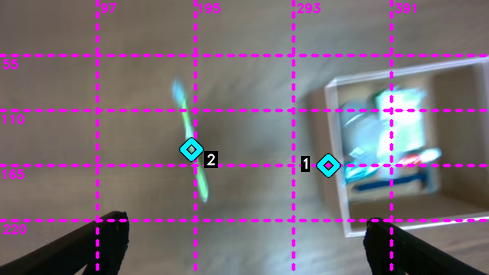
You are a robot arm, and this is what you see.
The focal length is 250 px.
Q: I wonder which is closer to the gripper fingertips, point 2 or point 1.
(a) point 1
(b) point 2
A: a
